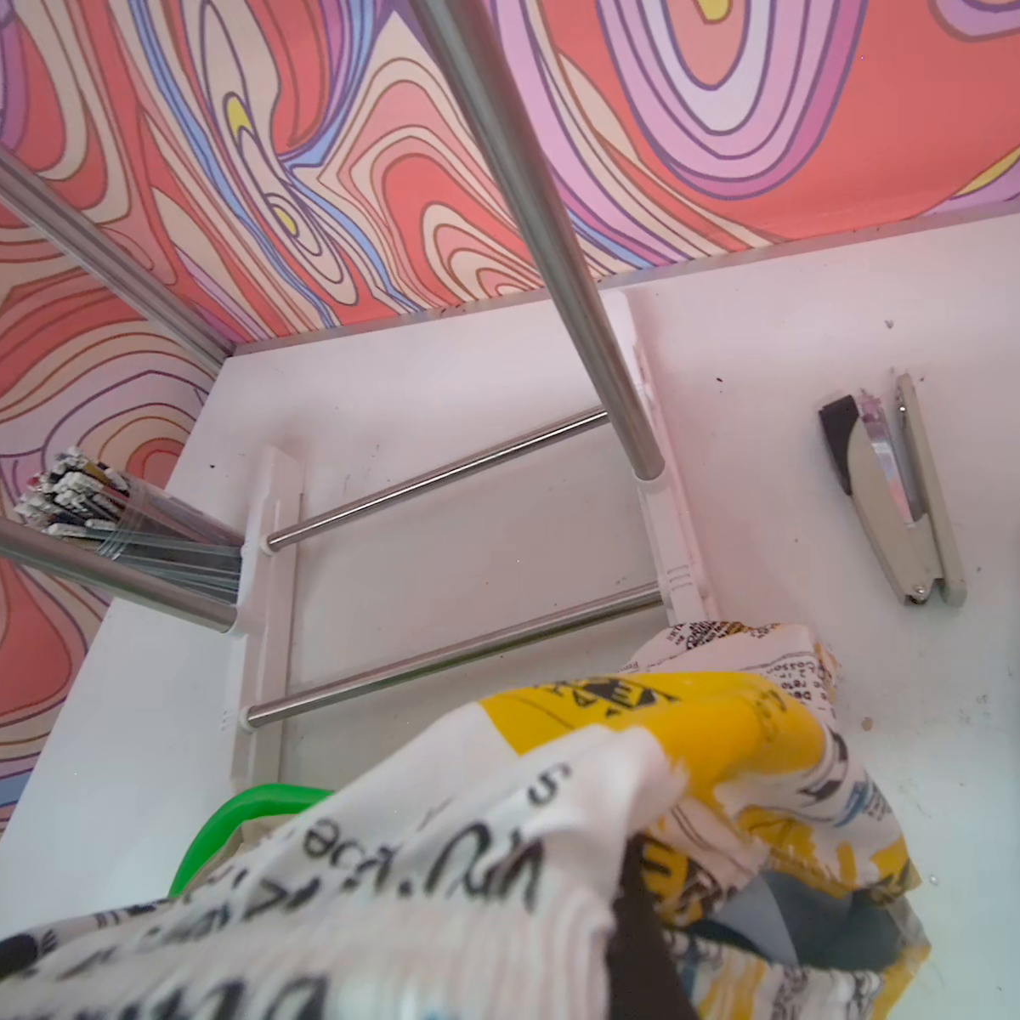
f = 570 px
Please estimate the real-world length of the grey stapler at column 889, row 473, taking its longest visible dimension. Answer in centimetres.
The estimated length of the grey stapler at column 889, row 473 is 14.6 centimetres.

